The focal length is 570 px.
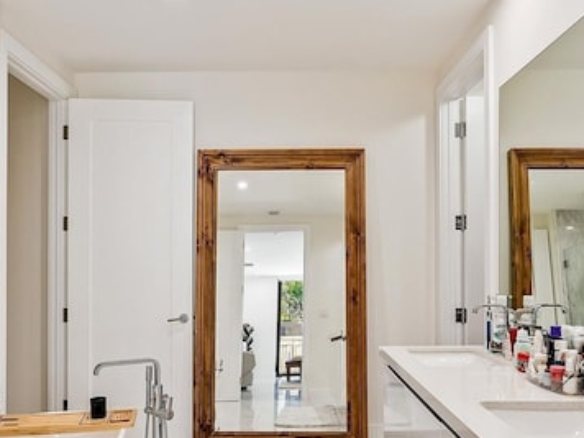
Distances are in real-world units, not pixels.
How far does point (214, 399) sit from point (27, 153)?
2.03 m

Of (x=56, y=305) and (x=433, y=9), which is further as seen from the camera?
(x=56, y=305)

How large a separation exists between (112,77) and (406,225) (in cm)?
220

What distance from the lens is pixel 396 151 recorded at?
3.85m

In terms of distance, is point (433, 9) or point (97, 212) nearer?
point (433, 9)

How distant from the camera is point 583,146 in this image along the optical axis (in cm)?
193

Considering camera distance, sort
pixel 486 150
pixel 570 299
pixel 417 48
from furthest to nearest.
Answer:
pixel 417 48 > pixel 486 150 > pixel 570 299

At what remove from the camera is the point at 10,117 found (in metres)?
3.77

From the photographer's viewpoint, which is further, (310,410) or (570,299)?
(310,410)

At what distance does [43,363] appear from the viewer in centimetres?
357

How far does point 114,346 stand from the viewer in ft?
11.5

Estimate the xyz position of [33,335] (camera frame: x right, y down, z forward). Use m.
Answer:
(-1.67, 0.76, 3.57)

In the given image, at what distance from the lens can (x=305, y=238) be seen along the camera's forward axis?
3774 mm

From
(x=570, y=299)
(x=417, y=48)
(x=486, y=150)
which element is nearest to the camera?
(x=570, y=299)

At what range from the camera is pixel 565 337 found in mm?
1947

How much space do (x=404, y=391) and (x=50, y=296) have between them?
243 centimetres

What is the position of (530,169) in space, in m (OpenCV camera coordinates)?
(0.94, -0.19, 2.30)

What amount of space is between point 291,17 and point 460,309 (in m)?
1.93

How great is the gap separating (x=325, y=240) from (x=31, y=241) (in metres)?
1.92

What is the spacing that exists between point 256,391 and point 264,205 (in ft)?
4.06

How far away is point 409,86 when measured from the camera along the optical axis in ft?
12.7

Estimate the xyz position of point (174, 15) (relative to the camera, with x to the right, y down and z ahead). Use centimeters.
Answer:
(-61, -104, 300)

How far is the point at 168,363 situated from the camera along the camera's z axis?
3.54 m
